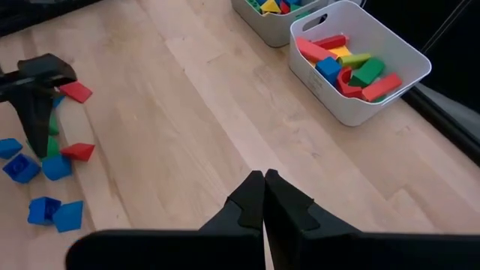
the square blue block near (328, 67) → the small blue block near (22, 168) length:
20 in
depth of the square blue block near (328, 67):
15 in
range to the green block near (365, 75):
16 in
